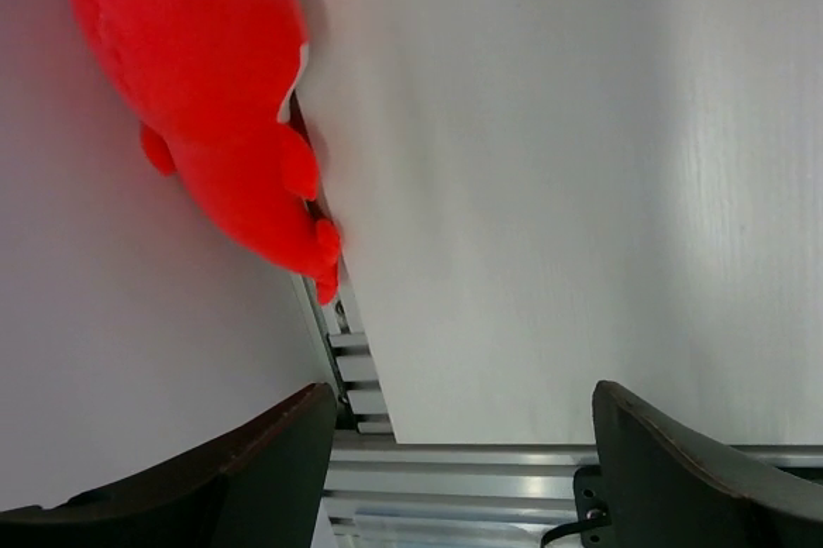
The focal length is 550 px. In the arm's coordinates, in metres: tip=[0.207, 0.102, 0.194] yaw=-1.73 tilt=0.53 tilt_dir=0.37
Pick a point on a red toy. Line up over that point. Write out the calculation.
Red toy: at (205, 61)
Going straight down, the gripper lands at: (558, 234)
Error right in the picture ≈ -0.155 m
Error up in the picture ≈ 0.091 m
Picture right, in the arm's axes = (cos(yaw), sin(yaw)) = (cos(-1.73), sin(-1.73)) = (-0.159, -0.987)
Picture up, in the arm's axes = (-sin(yaw), cos(yaw)) = (0.987, -0.159)
Move = error right × picture right + error up × picture up = -0.155 × (-0.159, -0.987) + 0.091 × (0.987, -0.159) = (0.114, 0.139) m
New position = tip + move = (0.207, 0.102) + (0.114, 0.139) = (0.321, 0.241) m
Distance to move = √(0.114² + 0.139²) = 0.180 m
Already lined up (within 0.02 m)? 0.180 ≥ 0.02, so no
